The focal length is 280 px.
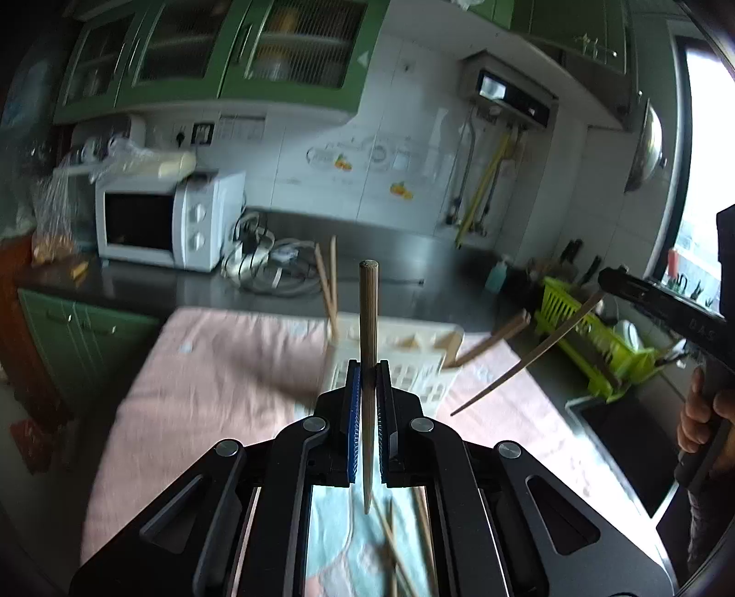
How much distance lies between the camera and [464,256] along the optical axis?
1192 mm

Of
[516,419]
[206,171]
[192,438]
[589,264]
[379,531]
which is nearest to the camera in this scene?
[379,531]

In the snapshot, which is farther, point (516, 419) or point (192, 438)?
point (516, 419)

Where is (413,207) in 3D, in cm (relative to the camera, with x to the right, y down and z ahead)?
(17.0, -35.3, 107.1)

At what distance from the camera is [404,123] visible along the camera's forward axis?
89.9 centimetres

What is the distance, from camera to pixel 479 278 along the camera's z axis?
1.201m

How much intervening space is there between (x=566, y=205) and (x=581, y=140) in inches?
12.83

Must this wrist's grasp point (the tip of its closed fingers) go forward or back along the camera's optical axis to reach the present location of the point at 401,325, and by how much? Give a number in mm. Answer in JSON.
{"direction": "forward", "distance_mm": 256}

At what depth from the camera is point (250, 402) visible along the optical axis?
36.1 cm

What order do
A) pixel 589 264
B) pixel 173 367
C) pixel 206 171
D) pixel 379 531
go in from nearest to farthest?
pixel 379 531
pixel 173 367
pixel 206 171
pixel 589 264

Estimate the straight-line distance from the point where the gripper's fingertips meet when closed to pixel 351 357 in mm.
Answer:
197

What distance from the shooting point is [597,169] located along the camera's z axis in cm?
82.5

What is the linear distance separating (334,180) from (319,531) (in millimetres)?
1007

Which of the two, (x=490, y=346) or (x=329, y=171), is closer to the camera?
(x=490, y=346)

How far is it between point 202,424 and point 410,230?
1.002 meters

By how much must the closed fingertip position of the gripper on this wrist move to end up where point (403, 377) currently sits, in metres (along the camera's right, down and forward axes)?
(0.042, 0.068, 0.220)

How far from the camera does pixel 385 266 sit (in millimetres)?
1045

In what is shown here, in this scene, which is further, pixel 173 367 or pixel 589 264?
pixel 589 264

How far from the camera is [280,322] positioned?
0.555 metres

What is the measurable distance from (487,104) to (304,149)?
688mm

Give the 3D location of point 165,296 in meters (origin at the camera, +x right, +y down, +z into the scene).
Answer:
(-0.488, -0.001, 0.545)

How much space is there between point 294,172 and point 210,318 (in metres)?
0.648

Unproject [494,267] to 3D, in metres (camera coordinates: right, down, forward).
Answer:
(0.509, -0.122, 1.083)

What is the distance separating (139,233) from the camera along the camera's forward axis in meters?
0.575

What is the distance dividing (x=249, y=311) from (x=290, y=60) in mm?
720

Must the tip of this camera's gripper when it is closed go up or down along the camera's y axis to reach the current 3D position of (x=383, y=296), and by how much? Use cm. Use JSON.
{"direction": "up", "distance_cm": 3.5}

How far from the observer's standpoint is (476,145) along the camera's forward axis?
0.968 meters
